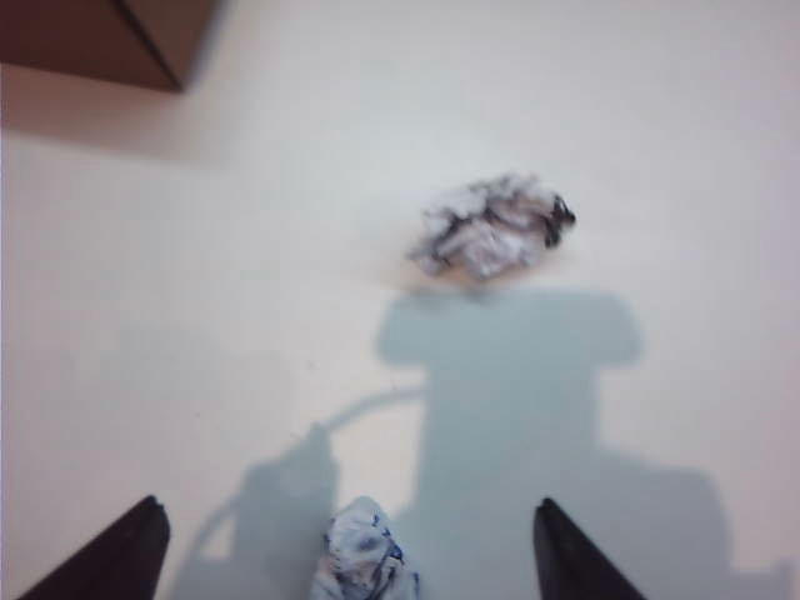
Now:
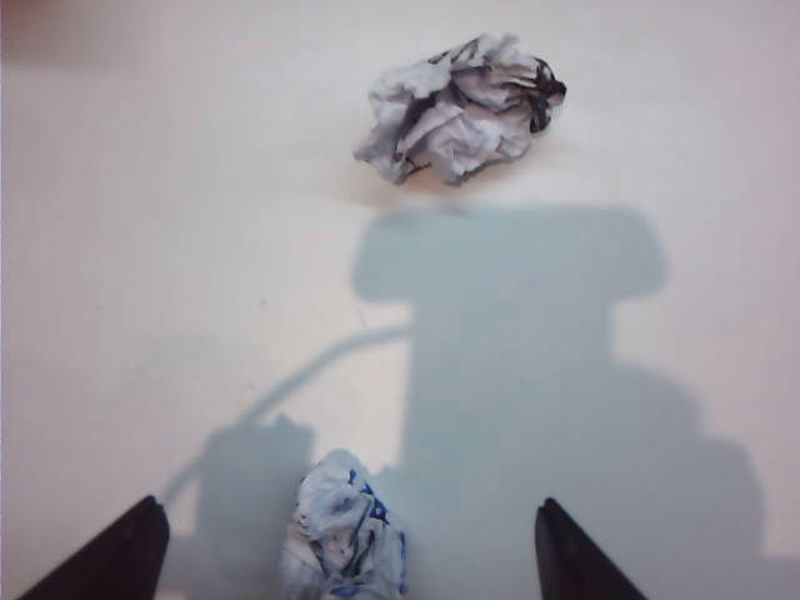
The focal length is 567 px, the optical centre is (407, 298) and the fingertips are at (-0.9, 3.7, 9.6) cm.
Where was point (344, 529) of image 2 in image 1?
[369, 564]
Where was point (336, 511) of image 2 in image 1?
[362, 550]
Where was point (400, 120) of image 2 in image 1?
[442, 231]
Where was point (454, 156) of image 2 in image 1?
[483, 262]
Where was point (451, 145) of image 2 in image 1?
[482, 254]
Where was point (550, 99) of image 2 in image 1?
[562, 223]
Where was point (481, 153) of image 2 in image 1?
[505, 261]
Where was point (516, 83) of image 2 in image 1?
[538, 213]
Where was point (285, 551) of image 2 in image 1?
[314, 582]
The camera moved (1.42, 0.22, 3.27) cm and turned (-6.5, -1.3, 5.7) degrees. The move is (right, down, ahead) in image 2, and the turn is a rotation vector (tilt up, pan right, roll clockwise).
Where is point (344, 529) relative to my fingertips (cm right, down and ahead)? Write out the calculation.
Same point in image 1: (369, 564)
Lens distortion: small
Without the rotation = (369, 564) rotated by (6.5, 1.3, -5.7) degrees = (406, 491)
Shift in x = 406 - 344 = 62 px
Pixels from centre = 406 - 407 = -1 px
Depth = (focal length * move right - pixels from centre * move ahead) / shift = (567 * 1.42 - (-1) * 3.27) / 62 = (805.14 - (-3.27)) / 62 = 808.41 / 62 = 13.0 cm
Right of the camera = (x - centre x) * depth / focal length = (344 - 407) * 13.0 / 567 = -1.4 cm
Down from the camera = (y - centre y) * depth / focal length = (529 - 298) * 13.0 / 567 = 5.3 cm
From the fingertips = (right, down, depth) - fingertips = (-1.4, 5.3, 13.0) - (-0.9, 3.7, 9.6) = (-0.5, 1.6, 3.4) cm
Between the fingers? no
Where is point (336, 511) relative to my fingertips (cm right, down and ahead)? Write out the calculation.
Same point in image 1: (362, 550)
Lens distortion: small
Without the rotation = (362, 550) rotated by (6.5, 1.3, -5.7) degrees = (398, 479)
Shift in x = 398 - 336 = 62 px
Pixels from centre = 398 - 407 = -9 px
Depth = (focal length * move right - pixels from centre * move ahead) / shift = (567 * 1.42 - (-9) * 3.27) / 62 = (805.14 - (-29.43)) / 62 = 834.57 / 62 = 13.5 cm
Right of the camera = (x - centre x) * depth / focal length = (336 - 407) * 13.5 / 567 = -1.7 cm
Down from the camera = (y - centre y) * depth / focal length = (511 - 298) * 13.5 / 567 = 5.1 cm
From the fingertips = (right, down, depth) - fingertips = (-1.7, 5.1, 13.5) - (-0.9, 3.7, 9.6) = (-0.8, 1.4, 3.9) cm
Between the fingers? no
